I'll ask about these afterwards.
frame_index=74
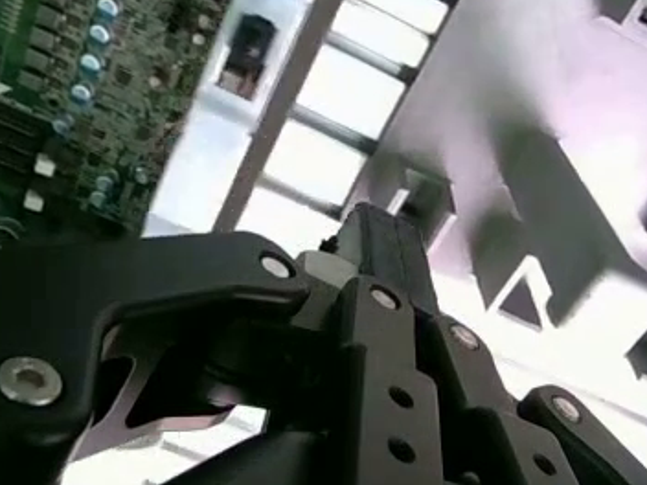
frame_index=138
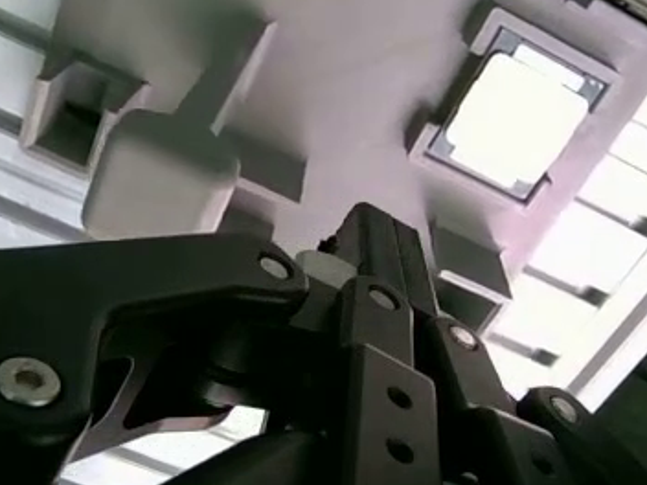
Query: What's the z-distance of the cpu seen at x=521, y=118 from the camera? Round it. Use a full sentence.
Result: From where the picture was taken, the cpu seen at x=521, y=118 is about 0.28 meters away.
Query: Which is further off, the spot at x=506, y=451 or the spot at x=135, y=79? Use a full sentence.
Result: Of the pair the spot at x=506, y=451 and the spot at x=135, y=79, the one farther out is the spot at x=135, y=79.
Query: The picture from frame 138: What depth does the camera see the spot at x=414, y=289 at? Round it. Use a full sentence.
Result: The image puts the spot at x=414, y=289 at a depth of 0.14 meters.
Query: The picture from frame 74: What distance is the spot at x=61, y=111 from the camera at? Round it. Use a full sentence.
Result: The camera sees the spot at x=61, y=111 at a depth of 0.34 meters.
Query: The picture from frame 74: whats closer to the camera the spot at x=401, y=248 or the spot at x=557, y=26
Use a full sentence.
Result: Of the spot at x=557, y=26 and the spot at x=401, y=248, the one nearer the lens is the spot at x=401, y=248.
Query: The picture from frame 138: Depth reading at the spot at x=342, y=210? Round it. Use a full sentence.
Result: The range from the camera to the spot at x=342, y=210 is 0.32 meters.
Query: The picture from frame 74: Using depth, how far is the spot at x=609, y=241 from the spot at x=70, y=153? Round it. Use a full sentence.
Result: Going straight from the spot at x=609, y=241 to the spot at x=70, y=153 covers 0.24 meters.
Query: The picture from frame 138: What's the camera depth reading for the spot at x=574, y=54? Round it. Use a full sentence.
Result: Measured from the camera, the spot at x=574, y=54 is 0.27 meters away.
